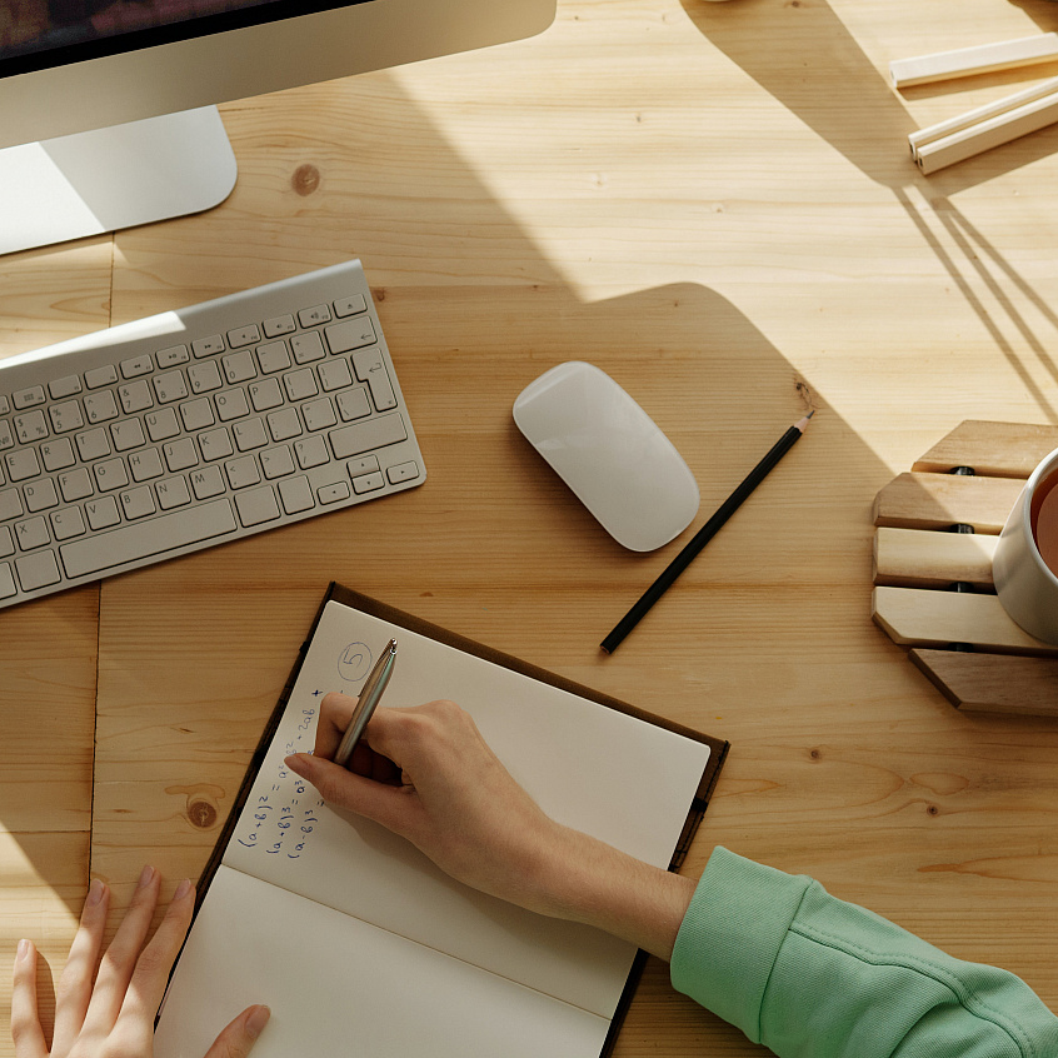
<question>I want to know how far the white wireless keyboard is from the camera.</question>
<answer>80.0 cm.</answer>
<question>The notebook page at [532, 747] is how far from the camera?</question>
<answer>75.5 cm.</answer>
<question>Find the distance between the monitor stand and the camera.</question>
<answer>86.8 cm.</answer>
